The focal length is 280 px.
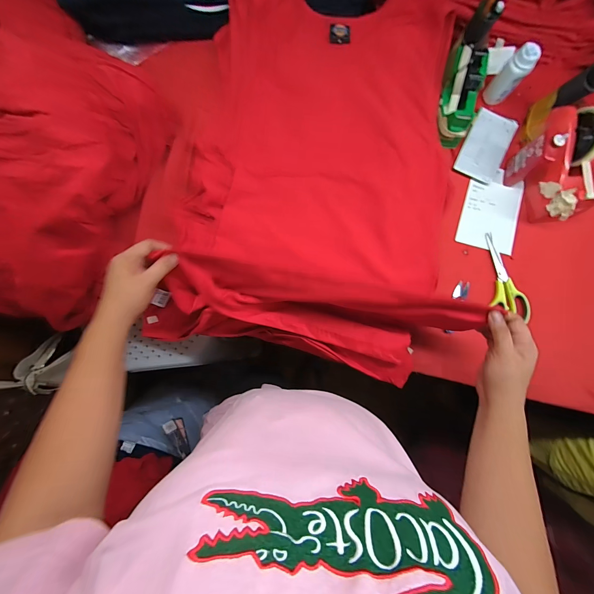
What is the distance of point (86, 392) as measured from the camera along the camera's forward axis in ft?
1.139

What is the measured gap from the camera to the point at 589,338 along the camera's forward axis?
57.3 cm

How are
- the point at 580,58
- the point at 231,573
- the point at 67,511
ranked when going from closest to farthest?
the point at 231,573 → the point at 67,511 → the point at 580,58

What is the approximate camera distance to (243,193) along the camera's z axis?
1.731 ft

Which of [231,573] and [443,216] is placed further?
[443,216]

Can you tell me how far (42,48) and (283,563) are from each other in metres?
0.799

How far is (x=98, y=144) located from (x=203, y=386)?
0.956m

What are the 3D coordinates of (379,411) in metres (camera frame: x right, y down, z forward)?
(0.349, 0.482, 1.168)

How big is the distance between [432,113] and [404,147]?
8.3 cm

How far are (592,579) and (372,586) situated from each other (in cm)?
108.2

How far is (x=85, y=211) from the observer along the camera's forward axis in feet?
1.529

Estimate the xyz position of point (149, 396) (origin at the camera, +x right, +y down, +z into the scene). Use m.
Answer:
(-0.567, 0.382, 1.089)

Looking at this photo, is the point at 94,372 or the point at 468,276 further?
the point at 468,276

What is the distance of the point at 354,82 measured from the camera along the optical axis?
0.551 meters

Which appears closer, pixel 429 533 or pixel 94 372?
pixel 429 533

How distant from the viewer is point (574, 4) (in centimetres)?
47.4

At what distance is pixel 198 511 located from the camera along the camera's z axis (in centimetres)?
19.8

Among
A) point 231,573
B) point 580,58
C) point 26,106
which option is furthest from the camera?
point 580,58

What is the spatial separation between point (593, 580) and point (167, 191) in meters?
1.442

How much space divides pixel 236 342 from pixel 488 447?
99.2 centimetres

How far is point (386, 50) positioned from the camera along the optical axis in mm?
535

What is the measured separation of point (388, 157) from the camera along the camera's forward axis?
523 millimetres

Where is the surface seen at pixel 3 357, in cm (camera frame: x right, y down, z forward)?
(-66.9, 13.9, 65.0)
